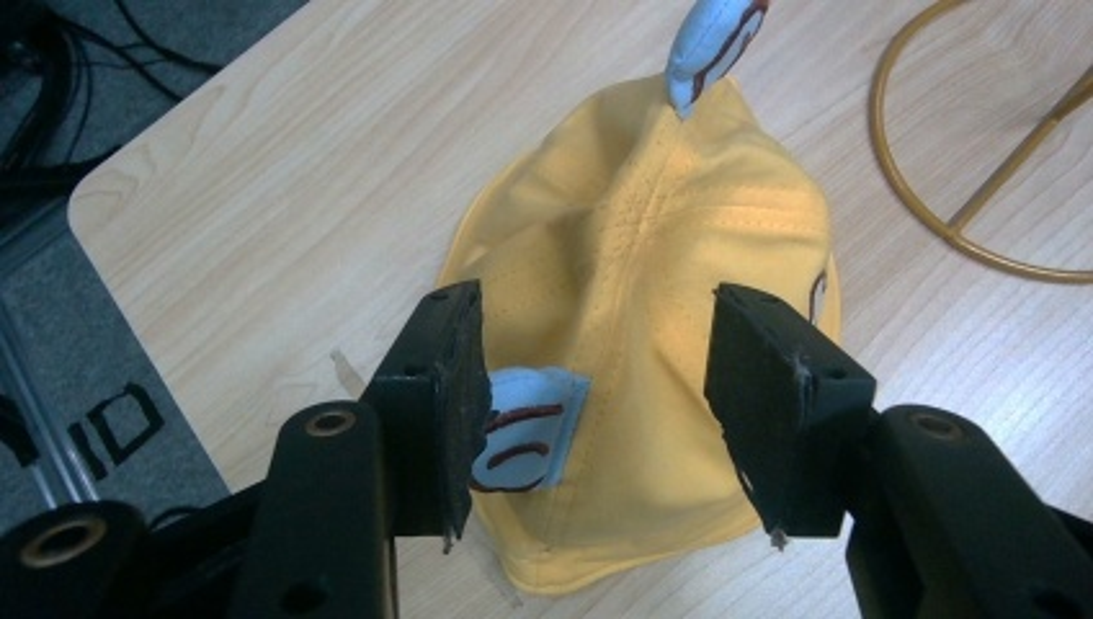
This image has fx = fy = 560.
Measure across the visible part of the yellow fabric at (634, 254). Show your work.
Physical span: about 18.4 cm
Opposite edges: (610, 88), (679, 549)
Span in the image = sqrt((679 - 610)^2 + (549 - 88)^2) = 466 px
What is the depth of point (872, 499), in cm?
7.0
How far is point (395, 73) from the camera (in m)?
0.32
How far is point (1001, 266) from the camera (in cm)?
25.2
